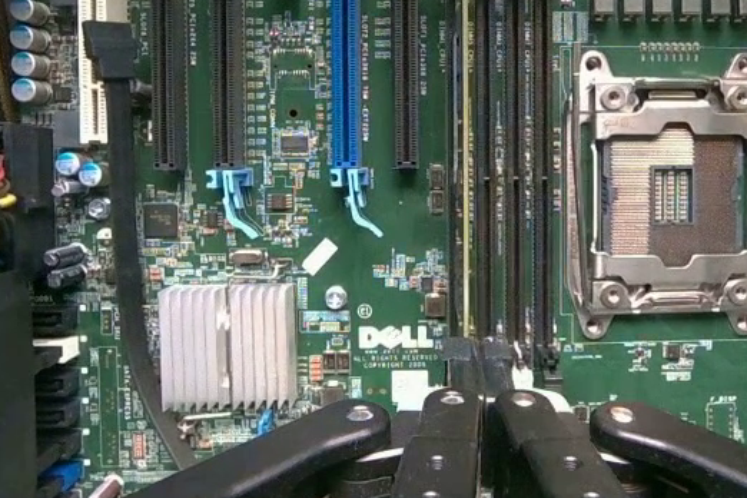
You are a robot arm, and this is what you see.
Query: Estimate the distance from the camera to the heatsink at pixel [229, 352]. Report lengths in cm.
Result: Around 19.2 cm.
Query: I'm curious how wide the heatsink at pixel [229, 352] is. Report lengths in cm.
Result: Around 4.4 cm.
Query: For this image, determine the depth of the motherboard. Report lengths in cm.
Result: Around 20.0 cm.
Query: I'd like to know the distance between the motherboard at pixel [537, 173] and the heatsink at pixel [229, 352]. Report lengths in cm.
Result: Around 12.3 cm.
